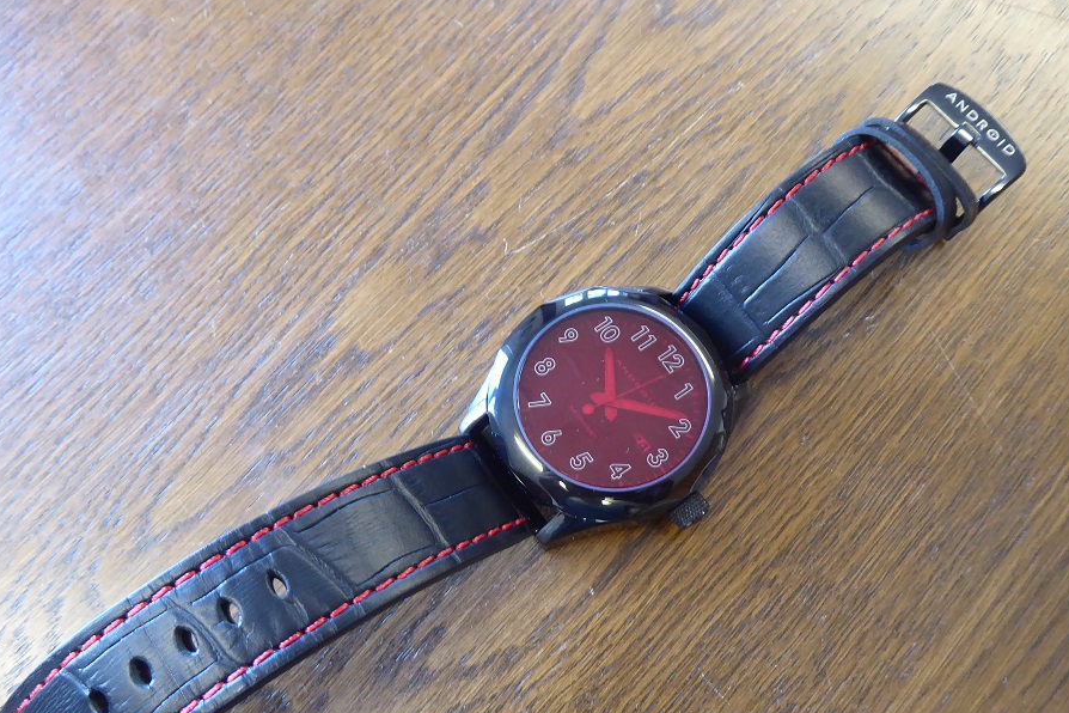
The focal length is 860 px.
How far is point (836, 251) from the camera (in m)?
0.151
